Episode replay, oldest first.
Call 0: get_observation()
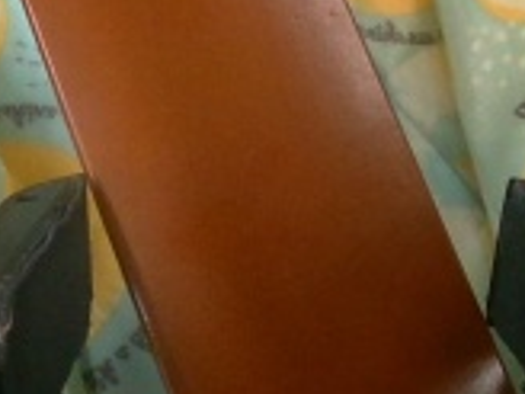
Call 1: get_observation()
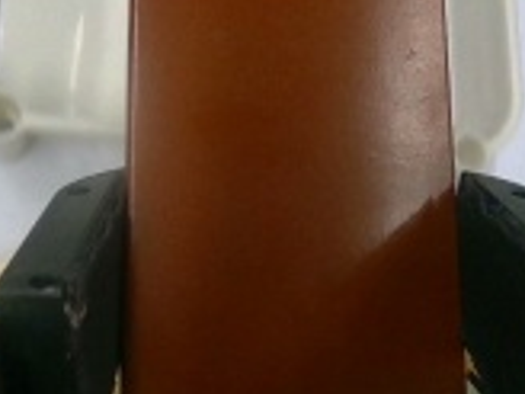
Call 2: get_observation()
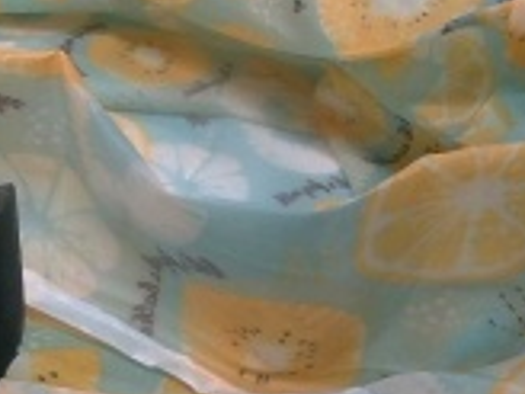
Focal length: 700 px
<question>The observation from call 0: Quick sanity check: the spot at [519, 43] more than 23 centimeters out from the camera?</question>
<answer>No.</answer>
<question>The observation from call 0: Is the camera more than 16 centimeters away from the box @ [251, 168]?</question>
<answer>No.</answer>
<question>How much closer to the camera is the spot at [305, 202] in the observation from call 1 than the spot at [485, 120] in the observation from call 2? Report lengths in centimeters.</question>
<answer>11.2</answer>
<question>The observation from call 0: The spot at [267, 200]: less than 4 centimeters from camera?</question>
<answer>No.</answer>
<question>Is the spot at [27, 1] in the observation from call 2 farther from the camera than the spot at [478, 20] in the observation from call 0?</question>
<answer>Yes.</answer>
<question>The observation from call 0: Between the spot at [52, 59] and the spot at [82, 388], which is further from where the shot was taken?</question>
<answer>spot at [82, 388]</answer>
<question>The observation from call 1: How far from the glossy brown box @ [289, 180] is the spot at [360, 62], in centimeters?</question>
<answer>1.8</answer>
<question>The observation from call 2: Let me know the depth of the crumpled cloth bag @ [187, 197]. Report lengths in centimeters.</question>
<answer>11.8</answer>
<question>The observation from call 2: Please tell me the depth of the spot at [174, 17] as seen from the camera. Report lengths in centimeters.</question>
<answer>25.2</answer>
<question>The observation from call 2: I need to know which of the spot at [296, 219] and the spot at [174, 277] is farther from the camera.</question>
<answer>spot at [174, 277]</answer>
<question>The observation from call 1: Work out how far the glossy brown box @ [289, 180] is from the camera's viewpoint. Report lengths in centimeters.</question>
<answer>8.5</answer>
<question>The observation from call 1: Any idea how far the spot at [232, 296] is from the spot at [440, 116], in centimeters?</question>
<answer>3.5</answer>
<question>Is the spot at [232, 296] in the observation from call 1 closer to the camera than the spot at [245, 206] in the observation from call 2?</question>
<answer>Yes.</answer>
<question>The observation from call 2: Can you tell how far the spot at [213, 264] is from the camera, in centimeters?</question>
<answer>12.9</answer>
